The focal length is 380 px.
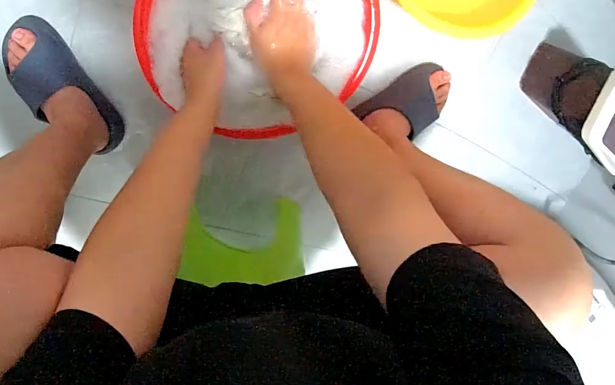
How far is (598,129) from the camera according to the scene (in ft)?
1.931

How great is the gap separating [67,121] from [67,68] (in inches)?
4.00

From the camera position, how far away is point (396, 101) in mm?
718

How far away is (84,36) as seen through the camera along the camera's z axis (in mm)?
512

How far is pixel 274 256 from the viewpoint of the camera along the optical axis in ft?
2.285

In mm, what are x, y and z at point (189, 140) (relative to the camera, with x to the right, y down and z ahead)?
(-134, -61, 419)

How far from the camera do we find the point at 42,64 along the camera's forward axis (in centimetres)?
47.3

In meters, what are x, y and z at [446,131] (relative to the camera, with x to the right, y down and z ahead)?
(0.316, -0.137, 0.812)

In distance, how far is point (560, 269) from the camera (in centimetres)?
34.4

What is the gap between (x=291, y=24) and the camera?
51.9 cm

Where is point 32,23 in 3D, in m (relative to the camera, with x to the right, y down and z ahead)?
(-0.440, -0.287, 0.456)

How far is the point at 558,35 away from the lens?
727 millimetres

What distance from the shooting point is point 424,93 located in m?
0.717

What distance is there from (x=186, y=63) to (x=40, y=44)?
0.262 meters
